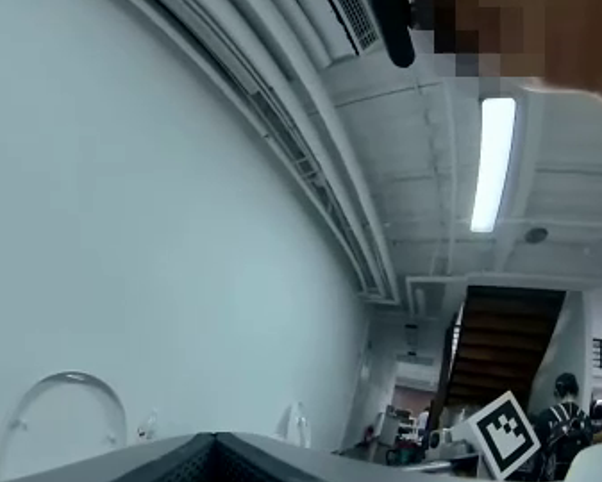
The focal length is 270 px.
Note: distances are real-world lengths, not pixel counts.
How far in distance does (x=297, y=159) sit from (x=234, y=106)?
1.913ft

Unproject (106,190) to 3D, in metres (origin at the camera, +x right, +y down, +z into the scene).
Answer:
(-0.667, -0.218, 0.806)

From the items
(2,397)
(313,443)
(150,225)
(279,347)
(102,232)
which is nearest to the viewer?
(2,397)

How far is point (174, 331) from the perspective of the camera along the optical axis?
38.99 inches

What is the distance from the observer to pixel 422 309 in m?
3.686

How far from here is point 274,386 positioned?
1.636 metres

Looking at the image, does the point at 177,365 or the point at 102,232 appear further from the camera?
the point at 177,365

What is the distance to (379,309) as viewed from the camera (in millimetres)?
4082

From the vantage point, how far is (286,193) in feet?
6.504

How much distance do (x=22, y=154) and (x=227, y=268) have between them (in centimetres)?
101.7

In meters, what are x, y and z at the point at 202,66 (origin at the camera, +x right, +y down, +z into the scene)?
(-0.420, -0.891, 1.229)

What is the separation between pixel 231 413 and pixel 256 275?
31.85 inches

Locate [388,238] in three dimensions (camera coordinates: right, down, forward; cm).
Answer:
(91.2, -4.3, 296.3)

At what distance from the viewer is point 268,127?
5.603ft

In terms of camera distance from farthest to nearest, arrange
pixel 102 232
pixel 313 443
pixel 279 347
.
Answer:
1. pixel 313 443
2. pixel 279 347
3. pixel 102 232

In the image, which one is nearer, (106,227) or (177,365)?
(106,227)

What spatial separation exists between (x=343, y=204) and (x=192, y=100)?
1261mm

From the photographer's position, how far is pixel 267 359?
5.199 feet

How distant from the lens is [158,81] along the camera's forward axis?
107.3cm

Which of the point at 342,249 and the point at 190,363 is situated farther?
the point at 342,249

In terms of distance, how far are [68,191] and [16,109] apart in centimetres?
33.3

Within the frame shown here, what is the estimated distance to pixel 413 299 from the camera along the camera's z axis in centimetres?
346.9

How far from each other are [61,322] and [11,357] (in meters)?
0.198
